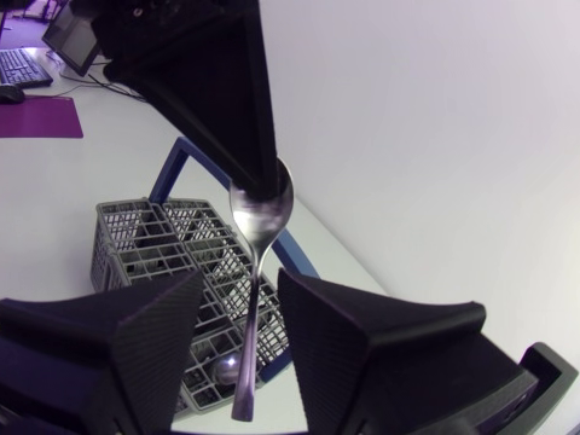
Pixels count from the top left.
Input: How much more remote from the camera is the surface at 120,139 than the spoon seen at 261,225 in millimeters?
Output: 416 mm
Input: please estimate depth for the surface at 467,225
I need it in millimeters.
Output: 579 mm
Input: Looking at this photo, is the surface at 179,259 or the surface at 162,411 farther from where the picture was taken?
Output: the surface at 179,259
Input: Roughly how far is the spoon seen at 261,225 from the surface at 452,150 in the actual scene in millimeters?
Output: 638 mm
Input: Estimate the camera's range to the surface at 283,262. I need it in millimeters.
Output: 178 mm
Input: depth from camera for the surface at 120,255
I need it in millimeters.
Output: 202 mm
